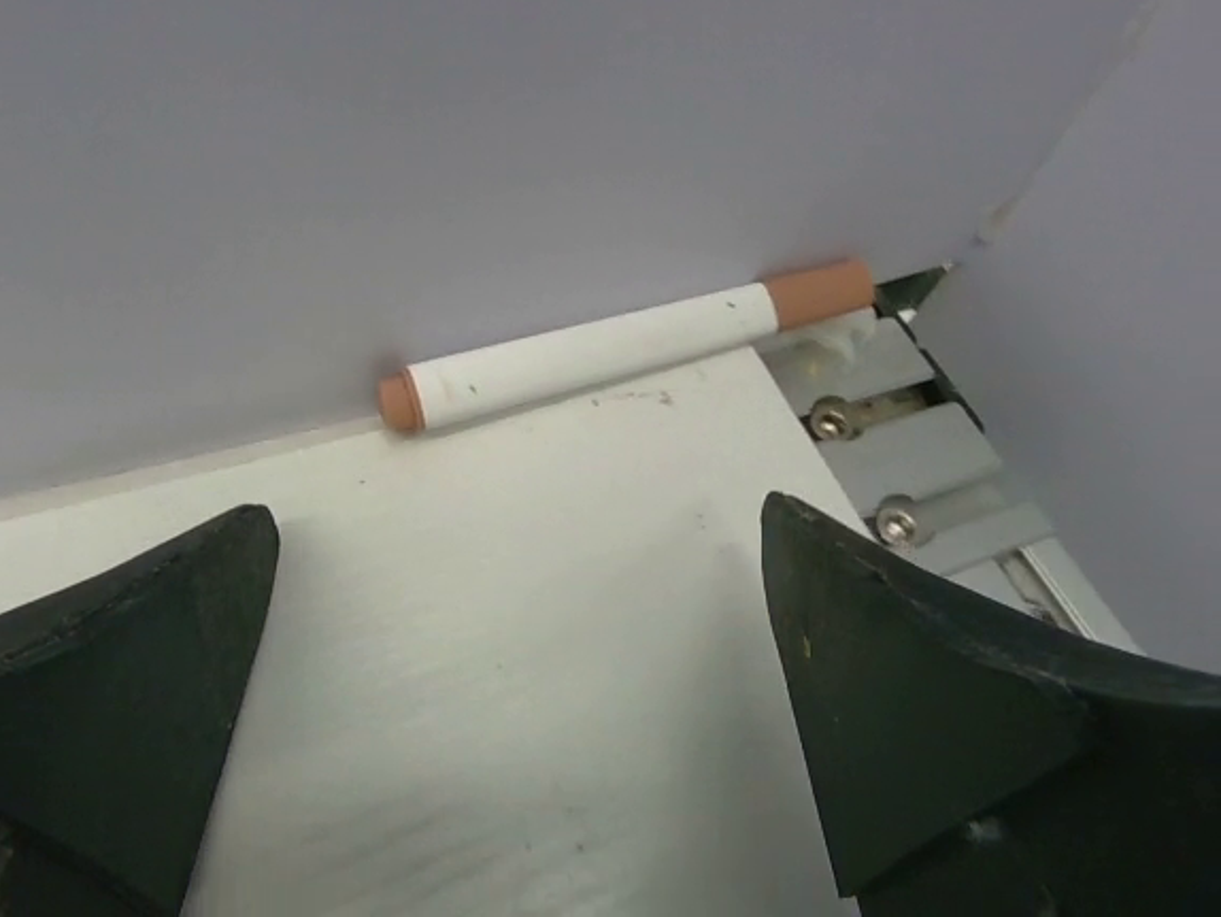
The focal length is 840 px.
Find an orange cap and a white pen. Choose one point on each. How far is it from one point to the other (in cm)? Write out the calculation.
Orange cap: at (817, 288), depth ≈ 19.2 cm
White pen: at (592, 349), depth ≈ 17.3 cm
Offset across the image ≈ 5.5 cm
Depth offset = 19.2 - 17.3 = 1.9 cm
Total distance = √(offset across the image² + depth offset²) = √(5.5² + 1.9²) = 5.8 cm
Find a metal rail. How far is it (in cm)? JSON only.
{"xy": [924, 462], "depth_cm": 18.6}
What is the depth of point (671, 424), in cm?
17.4
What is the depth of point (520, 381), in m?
0.168
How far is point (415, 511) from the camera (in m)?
0.155
